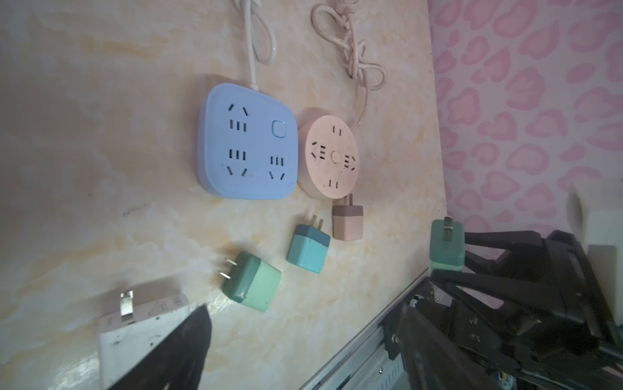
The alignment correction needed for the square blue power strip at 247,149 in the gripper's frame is 1.9 in to the left and 1.2 in up.
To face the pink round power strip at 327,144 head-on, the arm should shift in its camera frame up.
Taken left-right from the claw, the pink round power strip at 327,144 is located 1.3 in to the right.
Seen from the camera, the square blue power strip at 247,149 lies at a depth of 8.0 in.
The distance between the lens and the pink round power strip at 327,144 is 10.8 in.
